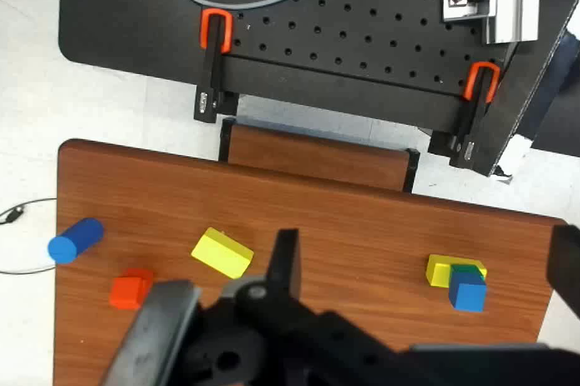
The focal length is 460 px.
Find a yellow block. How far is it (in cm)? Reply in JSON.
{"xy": [219, 250], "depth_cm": 48.9}
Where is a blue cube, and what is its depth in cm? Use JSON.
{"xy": [466, 284], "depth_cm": 45.7}
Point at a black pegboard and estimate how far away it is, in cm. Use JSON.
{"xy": [358, 28], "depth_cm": 47.2}
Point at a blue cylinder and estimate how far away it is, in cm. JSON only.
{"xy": [82, 235], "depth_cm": 49.3}
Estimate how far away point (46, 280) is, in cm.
139.6
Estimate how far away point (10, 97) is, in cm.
122.8
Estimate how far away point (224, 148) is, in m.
1.216
